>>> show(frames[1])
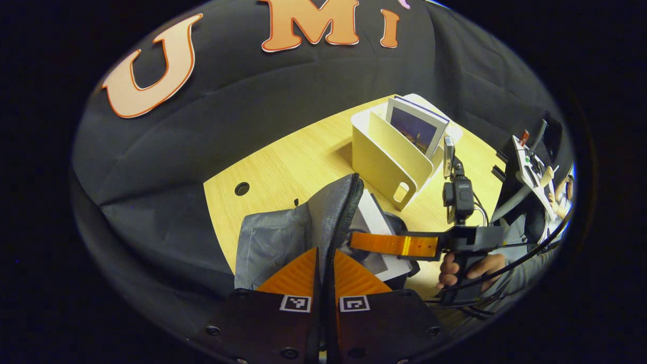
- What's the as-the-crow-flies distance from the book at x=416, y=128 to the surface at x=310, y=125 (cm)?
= 46.0
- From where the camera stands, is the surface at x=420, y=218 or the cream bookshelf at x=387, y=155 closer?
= cream bookshelf at x=387, y=155
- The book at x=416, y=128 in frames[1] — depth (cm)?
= 35.5
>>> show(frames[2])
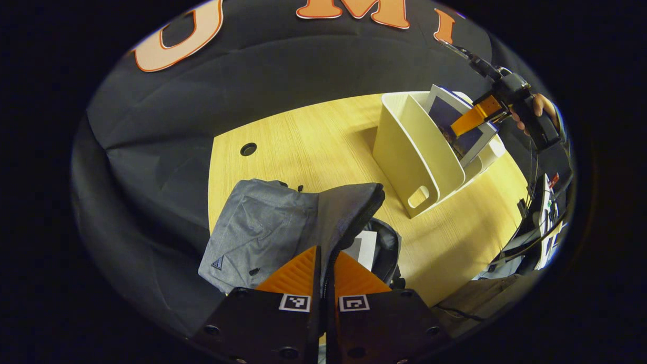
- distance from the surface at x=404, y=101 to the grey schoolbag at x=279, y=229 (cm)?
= 42.0
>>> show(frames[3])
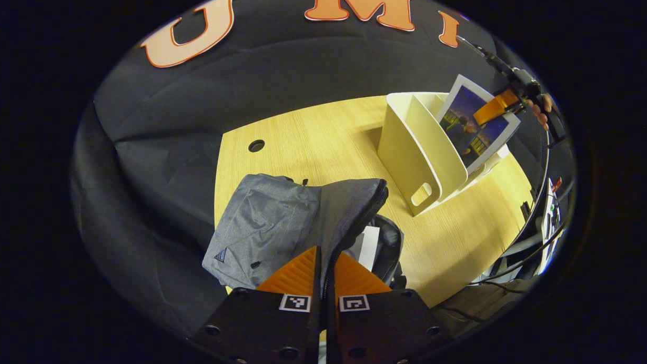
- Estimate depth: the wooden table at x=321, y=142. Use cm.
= 49.1
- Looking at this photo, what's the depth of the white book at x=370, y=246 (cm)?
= 29.4
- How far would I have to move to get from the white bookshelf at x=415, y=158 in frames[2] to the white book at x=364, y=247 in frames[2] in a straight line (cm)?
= 21.1
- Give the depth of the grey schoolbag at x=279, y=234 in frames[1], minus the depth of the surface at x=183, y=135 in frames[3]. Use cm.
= -8.7
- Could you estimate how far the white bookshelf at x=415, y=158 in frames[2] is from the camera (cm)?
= 26.8
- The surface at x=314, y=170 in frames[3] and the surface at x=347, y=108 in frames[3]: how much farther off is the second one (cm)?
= 13.4
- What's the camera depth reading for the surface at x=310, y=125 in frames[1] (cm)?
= 69.2
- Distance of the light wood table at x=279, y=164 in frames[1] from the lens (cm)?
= 56.7
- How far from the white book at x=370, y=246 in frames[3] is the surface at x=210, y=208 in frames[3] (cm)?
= 76.1
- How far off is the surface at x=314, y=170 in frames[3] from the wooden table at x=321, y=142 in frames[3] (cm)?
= 11.2
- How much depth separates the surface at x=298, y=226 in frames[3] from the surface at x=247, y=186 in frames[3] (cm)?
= 5.8
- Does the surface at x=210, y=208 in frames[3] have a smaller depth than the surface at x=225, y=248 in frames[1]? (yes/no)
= no
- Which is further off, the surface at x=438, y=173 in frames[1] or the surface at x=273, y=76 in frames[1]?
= surface at x=438, y=173 in frames[1]
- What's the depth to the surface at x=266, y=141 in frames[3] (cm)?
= 51.8
